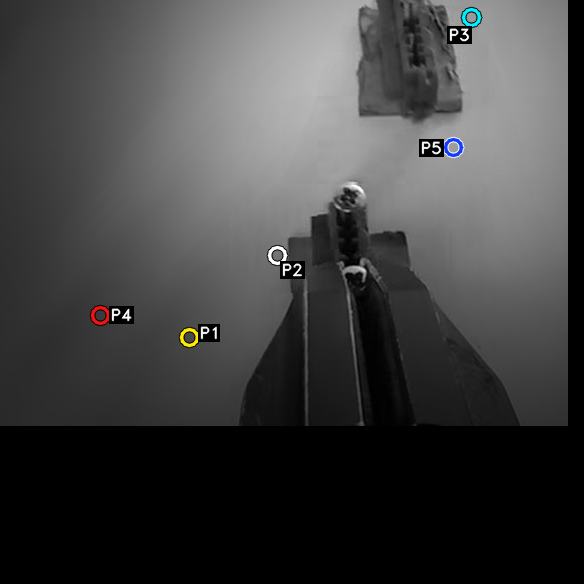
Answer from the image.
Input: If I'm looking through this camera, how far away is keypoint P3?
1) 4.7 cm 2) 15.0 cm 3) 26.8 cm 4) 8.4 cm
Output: 2)
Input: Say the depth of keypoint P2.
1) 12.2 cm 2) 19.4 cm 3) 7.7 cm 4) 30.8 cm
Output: 1)
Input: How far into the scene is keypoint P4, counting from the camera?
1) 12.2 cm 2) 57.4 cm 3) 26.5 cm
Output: 1)
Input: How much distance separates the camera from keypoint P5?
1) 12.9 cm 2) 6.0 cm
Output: 1)
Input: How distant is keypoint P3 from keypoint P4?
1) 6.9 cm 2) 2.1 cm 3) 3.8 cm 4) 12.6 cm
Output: 4)
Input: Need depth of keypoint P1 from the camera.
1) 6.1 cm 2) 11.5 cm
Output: 2)
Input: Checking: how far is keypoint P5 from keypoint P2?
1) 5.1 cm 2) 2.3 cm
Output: 1)
